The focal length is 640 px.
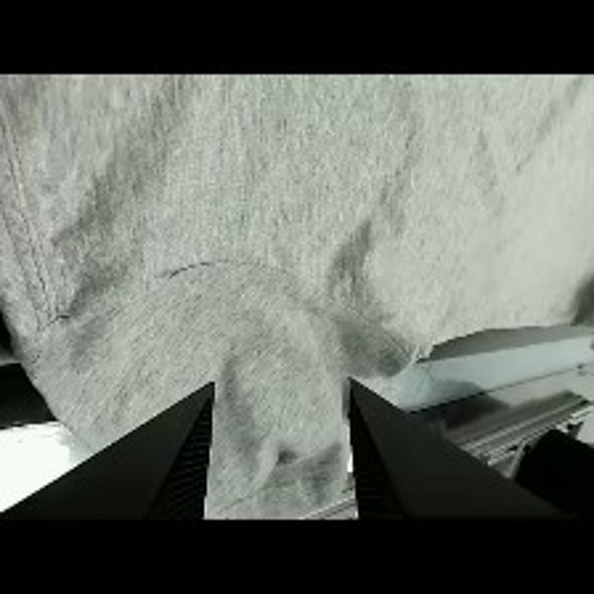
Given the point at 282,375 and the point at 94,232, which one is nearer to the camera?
the point at 94,232

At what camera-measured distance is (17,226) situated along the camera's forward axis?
178mm

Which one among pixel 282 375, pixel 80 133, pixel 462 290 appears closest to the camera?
pixel 80 133

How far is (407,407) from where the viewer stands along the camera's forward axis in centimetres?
43.0

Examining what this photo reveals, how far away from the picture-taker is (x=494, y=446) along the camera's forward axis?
56.7 centimetres

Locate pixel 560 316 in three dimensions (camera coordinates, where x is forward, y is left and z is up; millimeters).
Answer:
(555, -248, -8)

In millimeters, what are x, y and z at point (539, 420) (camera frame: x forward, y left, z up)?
(655, -270, -117)

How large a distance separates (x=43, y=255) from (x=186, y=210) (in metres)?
0.052

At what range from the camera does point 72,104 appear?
0.578ft

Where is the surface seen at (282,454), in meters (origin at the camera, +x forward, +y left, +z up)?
(0.316, -0.003, -0.073)

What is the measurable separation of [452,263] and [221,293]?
0.181 metres

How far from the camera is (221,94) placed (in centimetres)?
21.1

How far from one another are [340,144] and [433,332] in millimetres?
168

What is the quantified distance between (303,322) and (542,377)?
42.6 cm

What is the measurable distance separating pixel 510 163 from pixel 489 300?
0.330 feet

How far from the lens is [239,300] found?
0.256 metres

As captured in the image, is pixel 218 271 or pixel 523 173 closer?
pixel 218 271

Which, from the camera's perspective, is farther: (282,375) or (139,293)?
(282,375)

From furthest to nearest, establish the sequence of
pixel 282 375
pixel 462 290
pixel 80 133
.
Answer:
1. pixel 462 290
2. pixel 282 375
3. pixel 80 133

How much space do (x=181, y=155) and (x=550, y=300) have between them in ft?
1.334

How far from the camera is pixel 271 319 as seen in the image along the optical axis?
0.274 m

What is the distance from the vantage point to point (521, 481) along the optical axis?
0.640m

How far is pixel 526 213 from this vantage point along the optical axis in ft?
1.377
